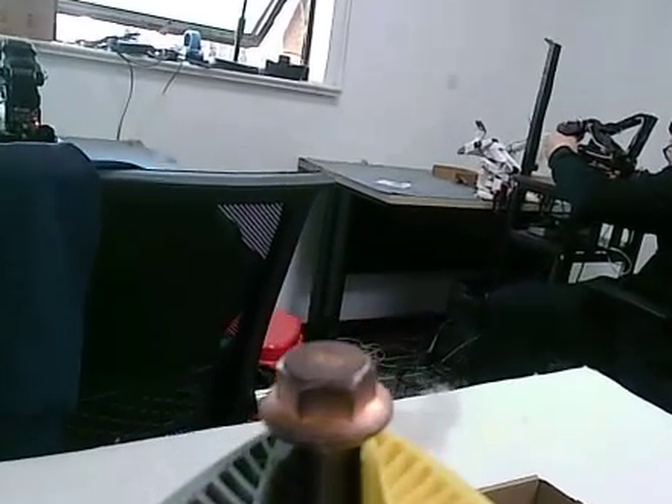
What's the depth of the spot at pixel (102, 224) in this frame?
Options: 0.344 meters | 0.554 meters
0.554 meters
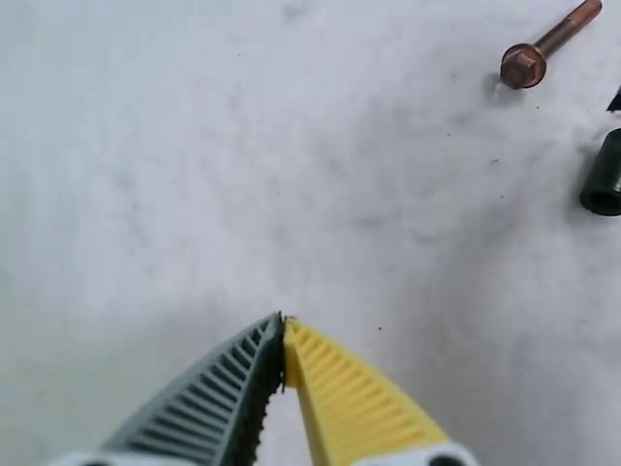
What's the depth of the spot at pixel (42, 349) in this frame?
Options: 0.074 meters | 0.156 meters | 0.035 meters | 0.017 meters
0.156 meters
